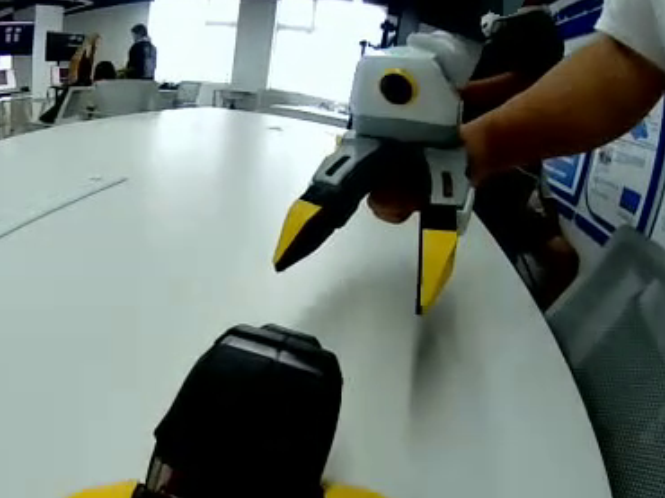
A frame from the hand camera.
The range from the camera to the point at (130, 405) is 16 cm.
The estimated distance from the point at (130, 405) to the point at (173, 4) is 707 cm.
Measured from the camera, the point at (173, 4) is 517 cm away.
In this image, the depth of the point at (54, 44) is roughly 283 cm.
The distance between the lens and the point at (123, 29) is 516 cm.
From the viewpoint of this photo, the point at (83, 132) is 84 cm away.
